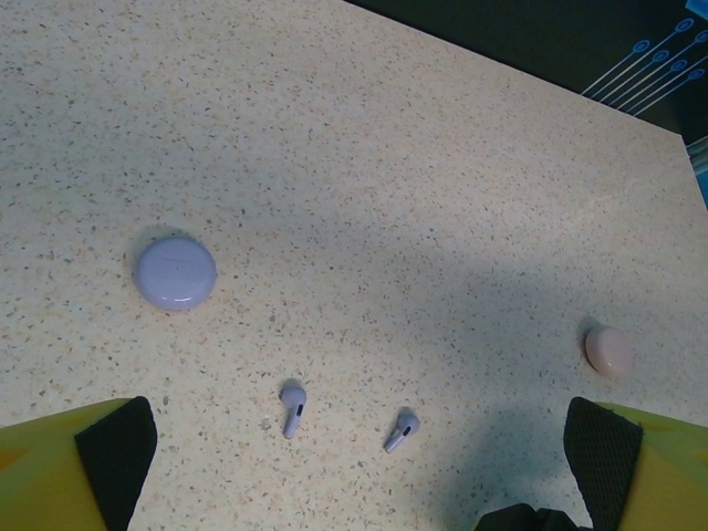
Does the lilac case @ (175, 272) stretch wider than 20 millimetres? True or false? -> True.
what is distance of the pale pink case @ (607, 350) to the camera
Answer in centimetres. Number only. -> 41.1
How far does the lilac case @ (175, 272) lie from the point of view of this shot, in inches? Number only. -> 10.6
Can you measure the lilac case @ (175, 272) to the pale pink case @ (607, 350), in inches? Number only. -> 15.4
